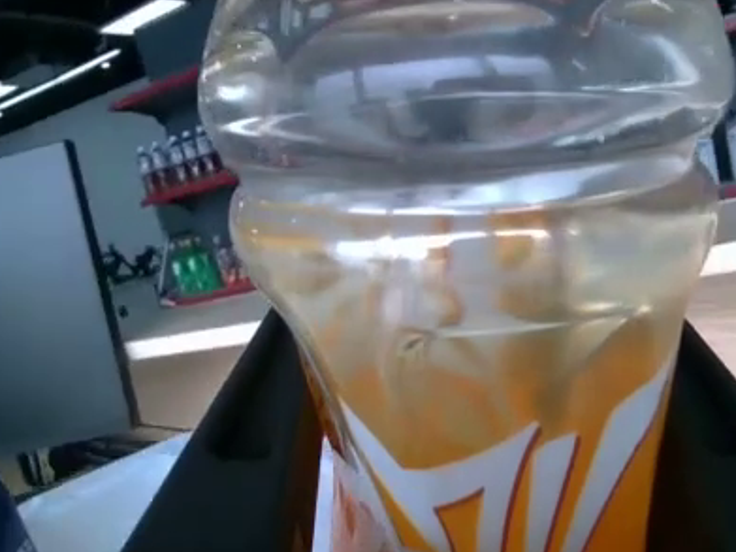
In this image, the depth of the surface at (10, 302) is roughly 662 mm.
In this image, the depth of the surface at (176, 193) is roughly 2309 mm.
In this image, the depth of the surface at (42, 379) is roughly 651 mm.
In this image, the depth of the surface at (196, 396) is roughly 723 mm.
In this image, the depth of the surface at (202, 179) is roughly 2225 mm.
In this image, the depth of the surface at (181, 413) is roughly 732 mm.
